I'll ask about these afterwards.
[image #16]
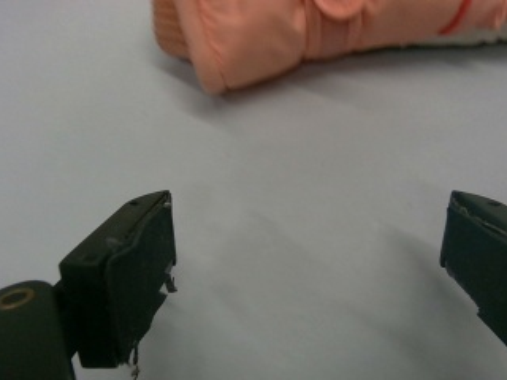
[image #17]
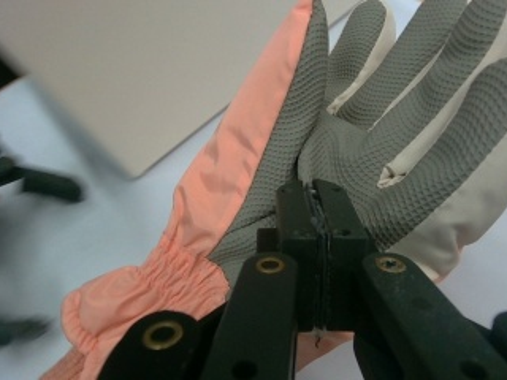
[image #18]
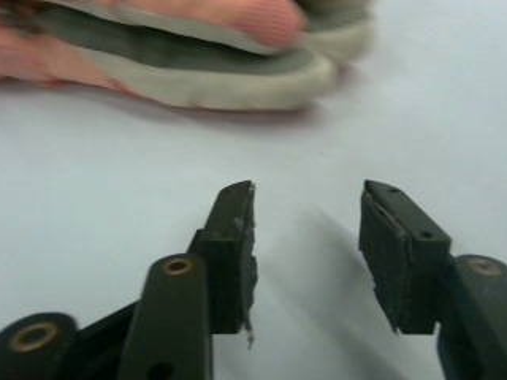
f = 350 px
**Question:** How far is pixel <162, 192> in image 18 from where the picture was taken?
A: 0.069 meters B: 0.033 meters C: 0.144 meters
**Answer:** C

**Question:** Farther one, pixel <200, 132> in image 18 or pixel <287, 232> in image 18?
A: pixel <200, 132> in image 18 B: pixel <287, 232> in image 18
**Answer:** A

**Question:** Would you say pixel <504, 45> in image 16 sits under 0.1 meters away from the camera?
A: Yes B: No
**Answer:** B

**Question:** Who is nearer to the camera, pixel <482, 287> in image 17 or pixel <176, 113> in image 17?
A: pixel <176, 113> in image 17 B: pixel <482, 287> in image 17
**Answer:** B

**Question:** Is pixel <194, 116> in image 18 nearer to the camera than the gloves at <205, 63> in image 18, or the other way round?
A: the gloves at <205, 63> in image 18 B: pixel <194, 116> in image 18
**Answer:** A

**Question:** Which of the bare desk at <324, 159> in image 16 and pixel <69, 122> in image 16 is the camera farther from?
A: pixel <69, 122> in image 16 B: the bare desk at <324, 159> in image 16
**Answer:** A

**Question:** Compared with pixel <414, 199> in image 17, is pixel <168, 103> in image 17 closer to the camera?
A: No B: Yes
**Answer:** A

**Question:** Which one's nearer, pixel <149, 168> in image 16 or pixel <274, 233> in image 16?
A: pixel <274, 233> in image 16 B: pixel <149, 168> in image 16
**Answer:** A

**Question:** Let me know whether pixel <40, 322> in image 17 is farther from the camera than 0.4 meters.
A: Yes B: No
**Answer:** B

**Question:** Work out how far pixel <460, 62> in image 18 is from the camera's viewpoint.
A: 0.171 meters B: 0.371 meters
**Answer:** A

